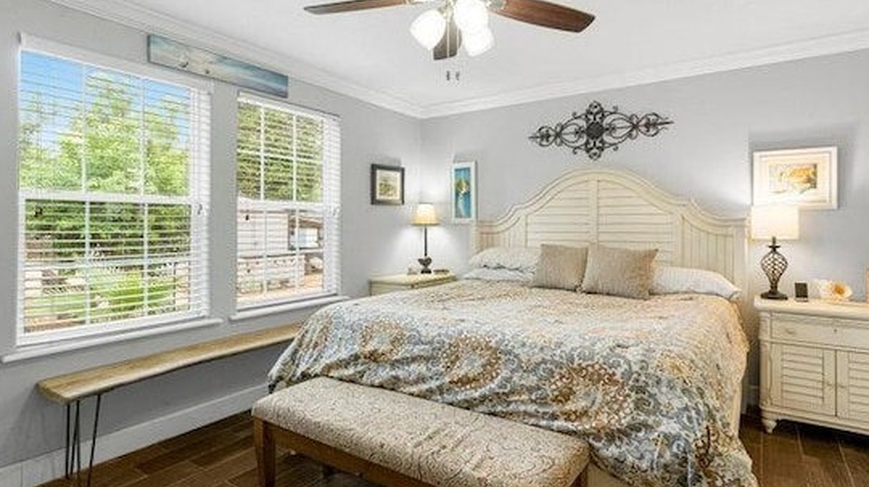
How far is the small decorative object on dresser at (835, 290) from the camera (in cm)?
310.4
